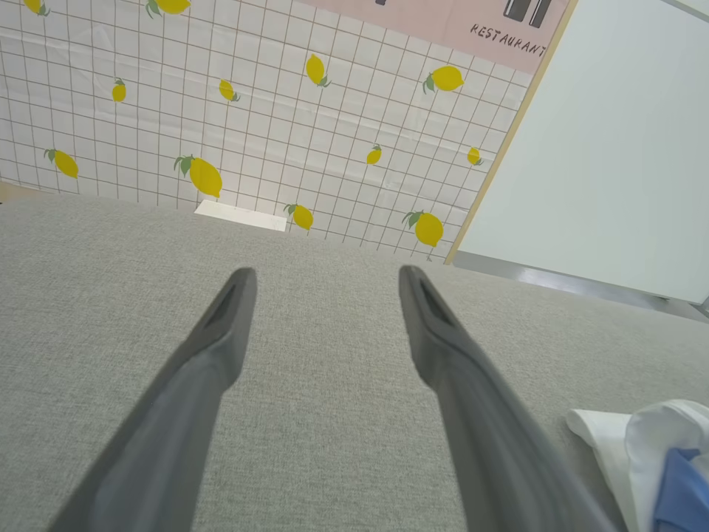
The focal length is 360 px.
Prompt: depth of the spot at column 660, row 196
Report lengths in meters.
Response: 1.17

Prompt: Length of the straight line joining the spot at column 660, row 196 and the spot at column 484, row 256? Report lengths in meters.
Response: 0.54

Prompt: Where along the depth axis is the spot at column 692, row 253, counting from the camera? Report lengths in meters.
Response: 1.29

